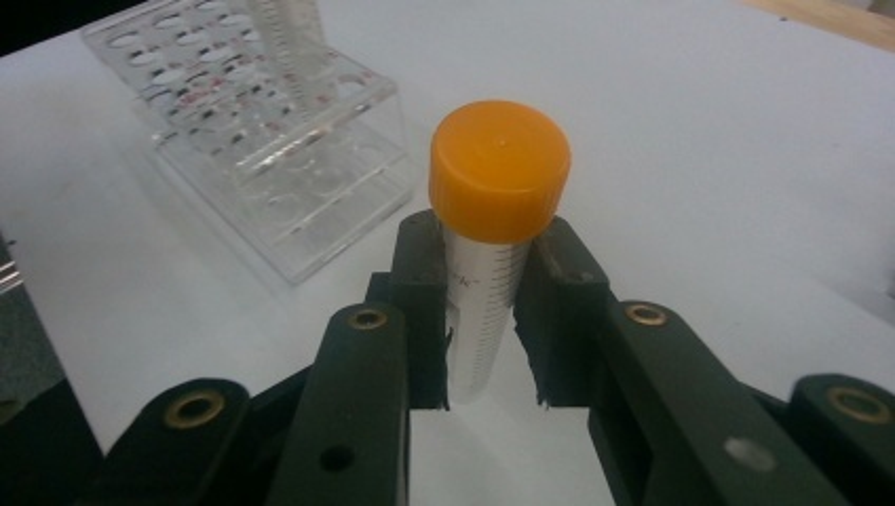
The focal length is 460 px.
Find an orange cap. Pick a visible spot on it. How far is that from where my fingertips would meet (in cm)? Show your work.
Where the fingertips would meet: pixel (483, 279), depth: about 11.2 cm
Orange cap: pixel (501, 157), depth: about 5.8 cm
Forward = object depth - fingertip depth = 5.8 - 11.2 = -5.4 cm
Right of the fingertips: about -0.2 cm
Down from the fingertips: about -1.9 cm
Total distance = sqrt(forward^2 + right^2 + down^2) = sqrt((-5.4)^2 + (-0.2)^2 + (-1.9)^2) = 5.7 cm
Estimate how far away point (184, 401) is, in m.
0.057
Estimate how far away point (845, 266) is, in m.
0.215
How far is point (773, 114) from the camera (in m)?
0.281
